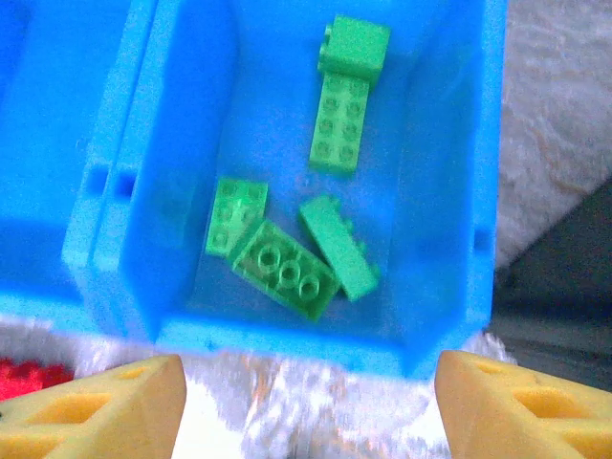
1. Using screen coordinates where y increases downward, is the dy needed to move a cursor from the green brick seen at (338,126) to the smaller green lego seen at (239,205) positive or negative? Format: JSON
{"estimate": "positive"}
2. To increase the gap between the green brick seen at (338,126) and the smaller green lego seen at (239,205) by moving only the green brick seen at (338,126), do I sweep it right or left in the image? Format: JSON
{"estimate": "right"}
